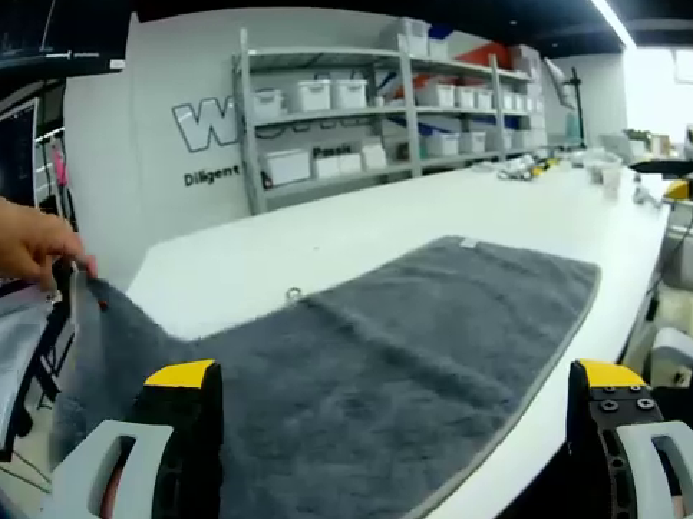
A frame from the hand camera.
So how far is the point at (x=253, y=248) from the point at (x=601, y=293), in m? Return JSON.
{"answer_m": 0.74}
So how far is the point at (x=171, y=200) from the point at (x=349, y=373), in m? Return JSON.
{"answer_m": 2.70}
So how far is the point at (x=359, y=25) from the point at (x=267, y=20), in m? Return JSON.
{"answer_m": 1.08}
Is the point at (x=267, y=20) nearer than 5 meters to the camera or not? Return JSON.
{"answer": true}
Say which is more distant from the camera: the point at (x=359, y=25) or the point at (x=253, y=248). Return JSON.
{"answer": "point at (x=359, y=25)"}
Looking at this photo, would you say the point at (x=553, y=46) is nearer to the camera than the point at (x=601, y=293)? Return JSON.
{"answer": false}
